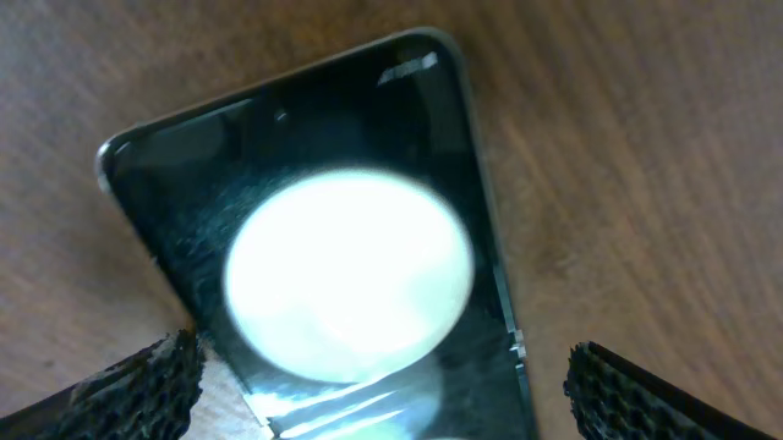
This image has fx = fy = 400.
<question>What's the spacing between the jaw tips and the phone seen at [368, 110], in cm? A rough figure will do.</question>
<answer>That's about 6 cm.</answer>
